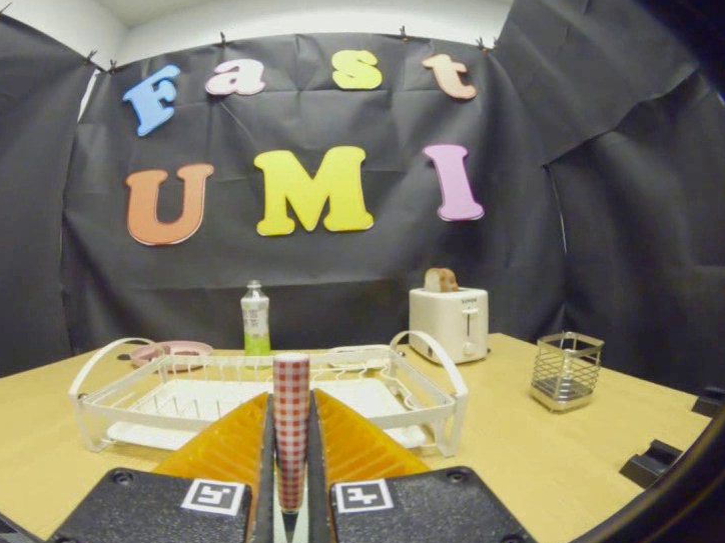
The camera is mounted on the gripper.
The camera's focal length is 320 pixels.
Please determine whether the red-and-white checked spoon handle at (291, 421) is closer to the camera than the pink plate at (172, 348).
Yes

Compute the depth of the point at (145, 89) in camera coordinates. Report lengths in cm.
90.0 cm

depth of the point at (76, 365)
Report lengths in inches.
20.5 in

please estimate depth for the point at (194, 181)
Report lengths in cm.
94.1 cm

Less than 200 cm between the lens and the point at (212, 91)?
Yes

